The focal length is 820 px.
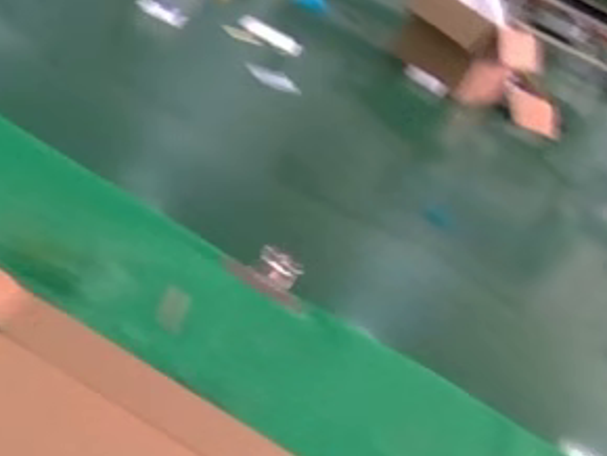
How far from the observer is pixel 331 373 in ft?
2.157

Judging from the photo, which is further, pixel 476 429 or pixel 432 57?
pixel 432 57

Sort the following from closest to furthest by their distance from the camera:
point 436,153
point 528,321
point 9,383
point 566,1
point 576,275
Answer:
point 9,383 < point 528,321 < point 576,275 < point 436,153 < point 566,1

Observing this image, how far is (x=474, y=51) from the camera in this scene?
4097mm

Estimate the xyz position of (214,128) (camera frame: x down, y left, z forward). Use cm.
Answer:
(-34.3, 31.5, 287.9)

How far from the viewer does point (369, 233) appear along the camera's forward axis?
278.4cm

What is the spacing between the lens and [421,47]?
4.223 metres

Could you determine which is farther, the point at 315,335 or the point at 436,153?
the point at 436,153

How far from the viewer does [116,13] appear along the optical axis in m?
3.343

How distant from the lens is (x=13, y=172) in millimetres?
681

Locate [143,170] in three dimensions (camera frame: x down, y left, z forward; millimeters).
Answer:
(-170, 477, 2419)

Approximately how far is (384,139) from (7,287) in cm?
308.3

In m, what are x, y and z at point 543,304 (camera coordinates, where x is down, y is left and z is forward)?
(0.272, -0.827, 2.965)

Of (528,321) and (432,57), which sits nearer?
(528,321)

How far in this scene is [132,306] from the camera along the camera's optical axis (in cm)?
60.8

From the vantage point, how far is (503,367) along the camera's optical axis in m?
2.486

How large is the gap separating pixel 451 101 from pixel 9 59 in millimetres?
2431

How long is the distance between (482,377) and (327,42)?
2399 millimetres

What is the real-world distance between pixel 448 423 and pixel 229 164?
2.098 meters

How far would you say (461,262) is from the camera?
2927 millimetres

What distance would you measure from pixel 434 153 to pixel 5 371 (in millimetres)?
3326

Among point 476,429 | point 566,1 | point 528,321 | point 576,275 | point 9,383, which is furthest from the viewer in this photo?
point 566,1

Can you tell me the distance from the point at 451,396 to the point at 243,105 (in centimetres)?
255.6
